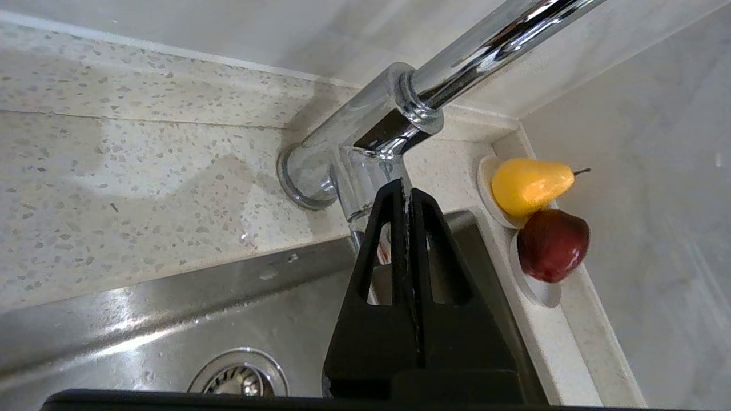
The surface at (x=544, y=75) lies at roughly 403 mm from the camera.
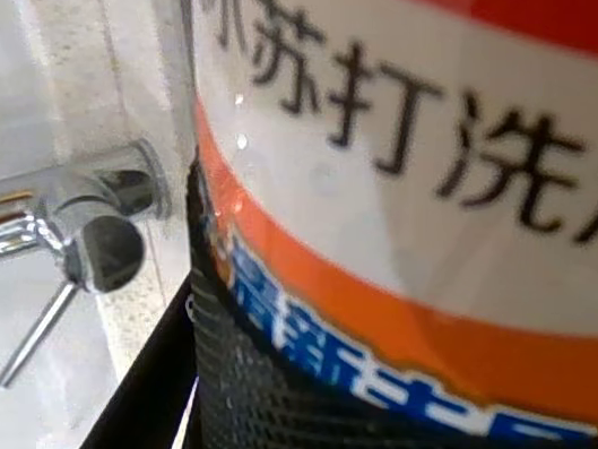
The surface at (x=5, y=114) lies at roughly 465 mm from the camera.
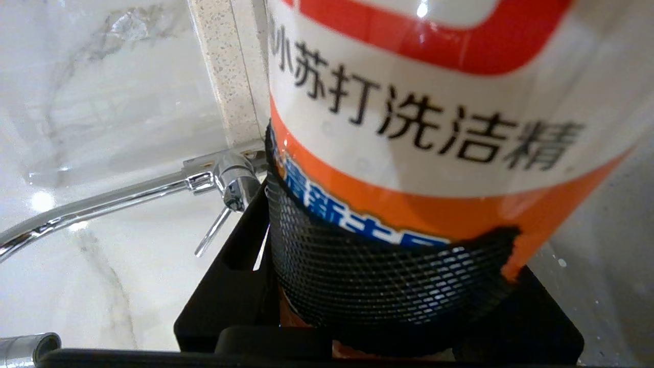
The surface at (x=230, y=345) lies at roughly 66 mm from the camera.
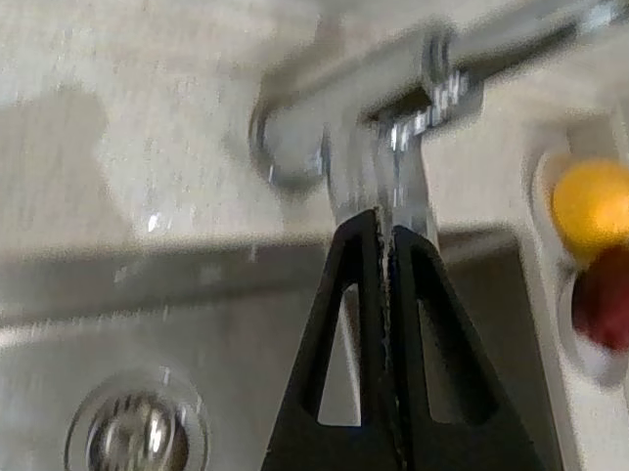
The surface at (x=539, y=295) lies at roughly 513 mm from the camera.
